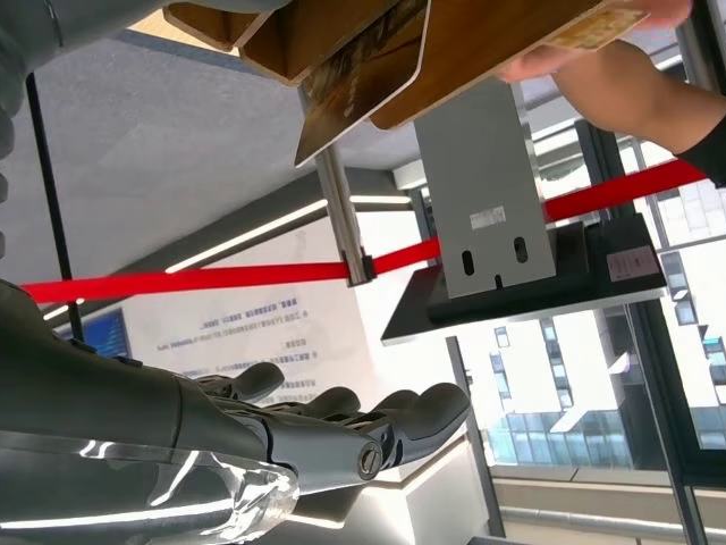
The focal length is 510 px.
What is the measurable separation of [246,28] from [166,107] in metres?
2.024

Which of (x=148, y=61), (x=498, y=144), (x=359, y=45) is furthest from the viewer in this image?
(x=148, y=61)

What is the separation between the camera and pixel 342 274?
1.353 meters

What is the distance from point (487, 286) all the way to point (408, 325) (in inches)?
6.86

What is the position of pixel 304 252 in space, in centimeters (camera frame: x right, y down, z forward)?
(-37.7, -12.6, 320.8)

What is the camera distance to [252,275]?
111.7 cm

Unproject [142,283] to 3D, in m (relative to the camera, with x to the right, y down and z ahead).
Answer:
(-0.416, 0.020, 0.924)

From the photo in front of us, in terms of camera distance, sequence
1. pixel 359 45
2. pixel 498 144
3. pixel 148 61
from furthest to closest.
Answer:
pixel 148 61, pixel 498 144, pixel 359 45

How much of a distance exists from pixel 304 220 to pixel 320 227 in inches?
5.64

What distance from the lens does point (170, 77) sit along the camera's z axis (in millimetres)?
1760

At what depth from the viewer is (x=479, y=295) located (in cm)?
94.4

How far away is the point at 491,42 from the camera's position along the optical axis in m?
0.155

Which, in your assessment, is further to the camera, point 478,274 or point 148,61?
point 148,61

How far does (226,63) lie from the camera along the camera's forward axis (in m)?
1.751

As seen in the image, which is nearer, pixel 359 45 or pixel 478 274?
pixel 359 45

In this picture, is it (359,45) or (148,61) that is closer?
(359,45)

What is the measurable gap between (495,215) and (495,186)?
0.053 metres

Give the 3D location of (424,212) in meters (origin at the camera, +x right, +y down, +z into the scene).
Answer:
(0.457, -0.446, 3.827)

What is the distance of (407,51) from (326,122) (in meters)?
0.036

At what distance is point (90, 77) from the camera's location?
1651 mm

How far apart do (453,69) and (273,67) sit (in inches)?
2.40

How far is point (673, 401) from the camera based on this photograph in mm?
2933

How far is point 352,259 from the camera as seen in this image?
138.7cm
